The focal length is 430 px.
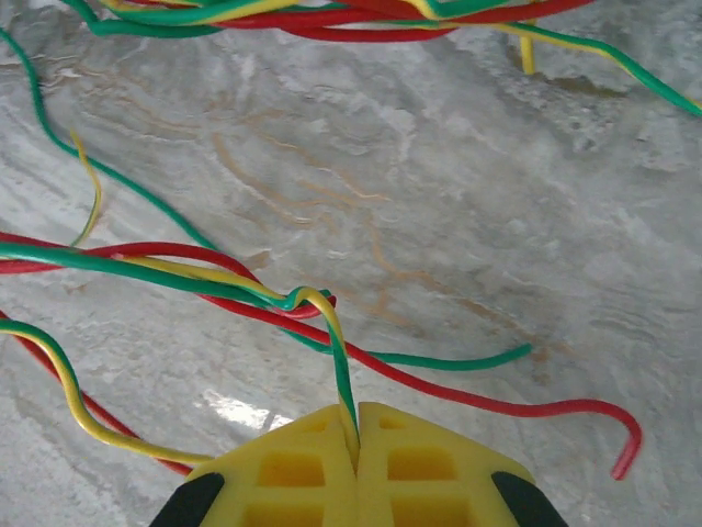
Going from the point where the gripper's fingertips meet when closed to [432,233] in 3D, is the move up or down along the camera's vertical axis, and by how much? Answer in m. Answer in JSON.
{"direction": "up", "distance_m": 0.045}

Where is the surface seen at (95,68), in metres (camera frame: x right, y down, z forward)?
(-0.106, -0.081, 0.175)

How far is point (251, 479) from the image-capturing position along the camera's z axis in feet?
0.209

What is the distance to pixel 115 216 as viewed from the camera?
173 mm

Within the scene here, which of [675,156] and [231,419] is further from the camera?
[231,419]

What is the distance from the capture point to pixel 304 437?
76 mm

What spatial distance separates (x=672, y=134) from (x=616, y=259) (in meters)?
0.038

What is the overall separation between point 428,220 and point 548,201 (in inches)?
1.43

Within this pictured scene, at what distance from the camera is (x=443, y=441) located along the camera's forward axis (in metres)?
0.073

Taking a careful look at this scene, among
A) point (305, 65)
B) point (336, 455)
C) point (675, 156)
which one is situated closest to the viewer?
point (336, 455)

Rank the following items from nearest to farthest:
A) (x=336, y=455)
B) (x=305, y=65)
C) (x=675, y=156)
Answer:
1. (x=336, y=455)
2. (x=675, y=156)
3. (x=305, y=65)

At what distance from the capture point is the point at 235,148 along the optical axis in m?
0.157

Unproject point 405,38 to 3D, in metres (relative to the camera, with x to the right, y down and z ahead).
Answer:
(0.017, -0.073, 0.138)

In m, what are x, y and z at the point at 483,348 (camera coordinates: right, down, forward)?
(0.041, 0.026, 0.133)

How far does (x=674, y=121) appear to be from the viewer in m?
0.118

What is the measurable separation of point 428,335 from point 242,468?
83 millimetres

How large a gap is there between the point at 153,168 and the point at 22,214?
72 mm

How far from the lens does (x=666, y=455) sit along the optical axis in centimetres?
12.0

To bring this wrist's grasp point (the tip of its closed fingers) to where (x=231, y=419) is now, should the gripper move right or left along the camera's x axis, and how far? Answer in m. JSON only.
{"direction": "left", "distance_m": 0.046}

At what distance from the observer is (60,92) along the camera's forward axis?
0.592ft

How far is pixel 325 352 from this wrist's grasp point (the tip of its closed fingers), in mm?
55

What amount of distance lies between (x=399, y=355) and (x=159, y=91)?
13.6 cm

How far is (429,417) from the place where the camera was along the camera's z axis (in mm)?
138

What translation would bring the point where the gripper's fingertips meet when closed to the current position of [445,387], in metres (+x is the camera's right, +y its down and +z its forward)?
(0.029, 0.004, 0.043)

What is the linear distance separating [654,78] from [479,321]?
8.4 cm

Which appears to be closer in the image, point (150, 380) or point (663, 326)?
point (663, 326)
